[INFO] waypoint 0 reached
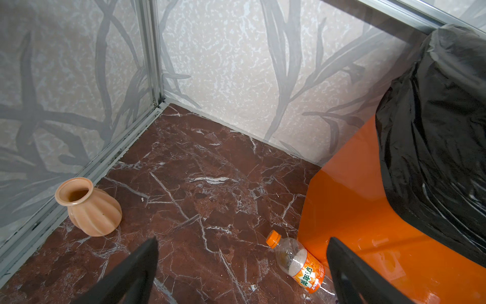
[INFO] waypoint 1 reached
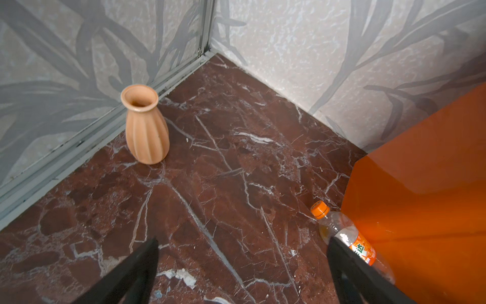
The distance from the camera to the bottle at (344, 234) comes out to 11.6 inches.
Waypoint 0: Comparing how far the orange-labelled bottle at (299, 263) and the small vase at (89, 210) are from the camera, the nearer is the small vase.
